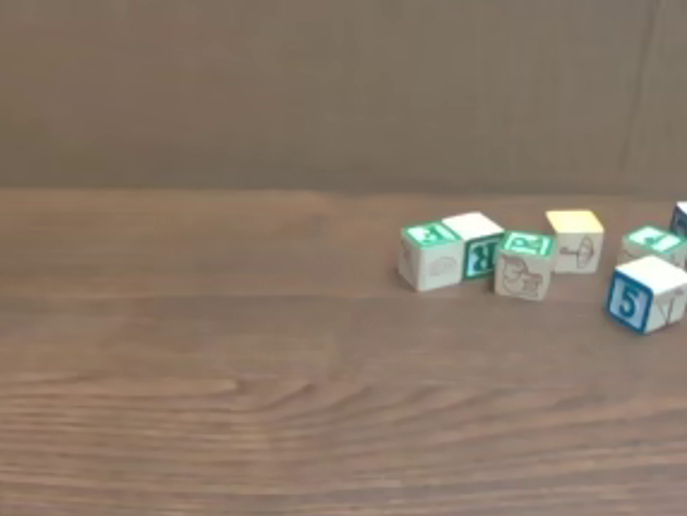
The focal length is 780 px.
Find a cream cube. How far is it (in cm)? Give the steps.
Position in the image: (577, 226)
Edge pixels: (574, 212), (574, 272)
Apparent span = 272 - 212 = 60 px
True span ~ 3.7 cm
Distance from the camera = focal length * true span / apparent span = 780 * 3.7 / 60 = 48.1 cm
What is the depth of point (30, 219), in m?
0.581
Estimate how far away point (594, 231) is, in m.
0.476
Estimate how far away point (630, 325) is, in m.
0.438
